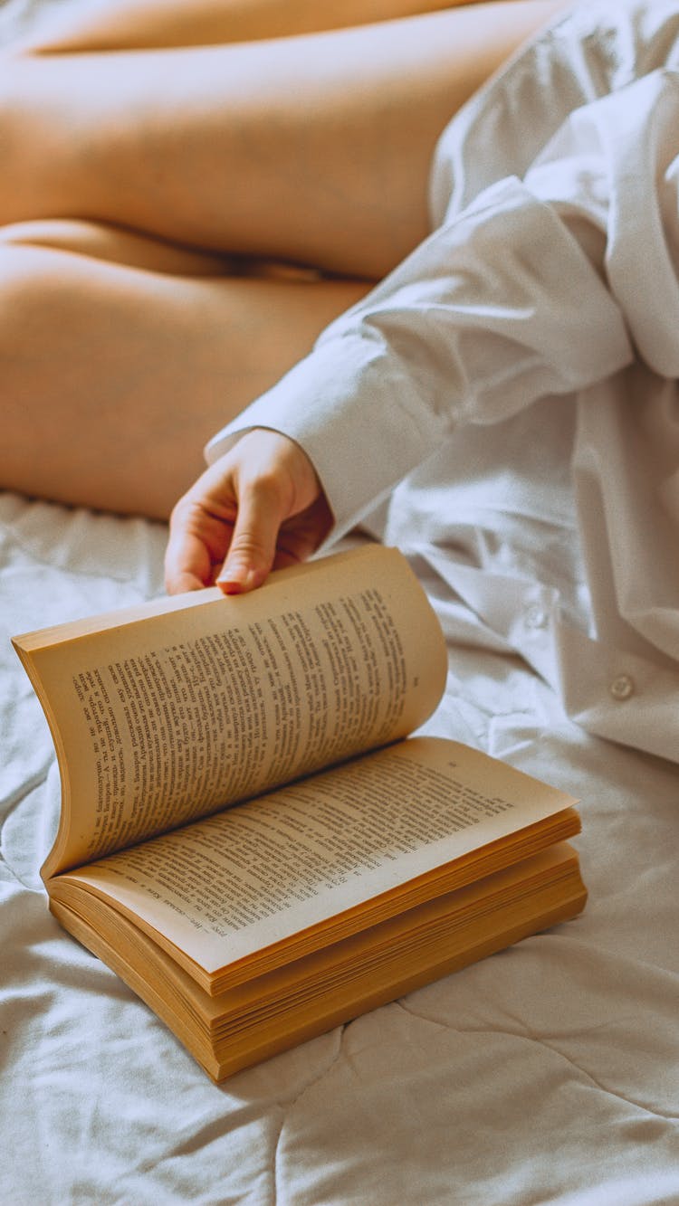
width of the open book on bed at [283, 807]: 18.1 cm
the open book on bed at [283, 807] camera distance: 61.4 cm
